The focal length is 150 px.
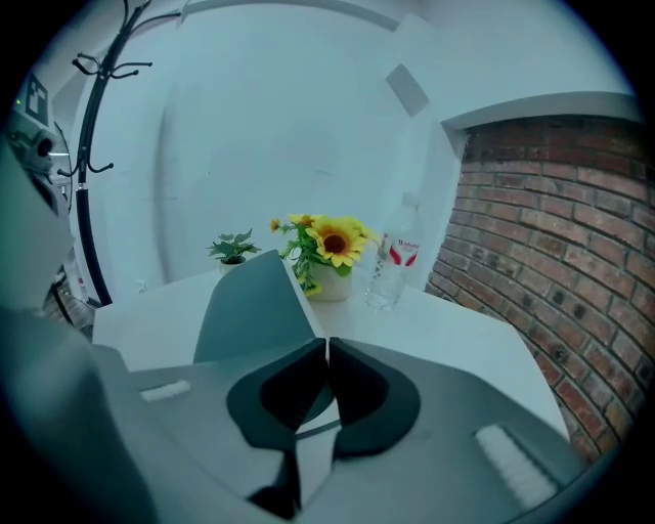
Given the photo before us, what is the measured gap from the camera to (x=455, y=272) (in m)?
0.541

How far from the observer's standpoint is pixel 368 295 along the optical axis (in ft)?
0.980

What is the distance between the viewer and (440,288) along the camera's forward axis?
61.0 centimetres

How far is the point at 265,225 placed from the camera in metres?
0.643

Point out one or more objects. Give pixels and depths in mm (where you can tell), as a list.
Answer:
- clear plastic bottle (393, 267)
- white table (451, 329): 268 mm

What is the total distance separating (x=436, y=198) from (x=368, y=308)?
0.595 metres

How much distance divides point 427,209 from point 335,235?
553 millimetres

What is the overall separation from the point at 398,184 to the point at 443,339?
67.2 centimetres

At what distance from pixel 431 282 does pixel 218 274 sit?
0.839 m

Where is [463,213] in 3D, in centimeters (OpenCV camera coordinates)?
(58.2, -19.9, 52.2)

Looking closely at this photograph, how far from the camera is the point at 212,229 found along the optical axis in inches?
23.75

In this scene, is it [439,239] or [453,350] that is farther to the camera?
[439,239]

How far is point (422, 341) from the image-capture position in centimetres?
23.0

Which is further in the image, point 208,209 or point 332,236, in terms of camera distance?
point 208,209

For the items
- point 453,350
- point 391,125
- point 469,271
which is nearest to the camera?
point 453,350

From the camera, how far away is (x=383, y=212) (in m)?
0.700

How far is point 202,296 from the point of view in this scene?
235mm

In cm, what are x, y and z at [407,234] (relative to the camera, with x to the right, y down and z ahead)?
(12.9, -4.0, 22.9)
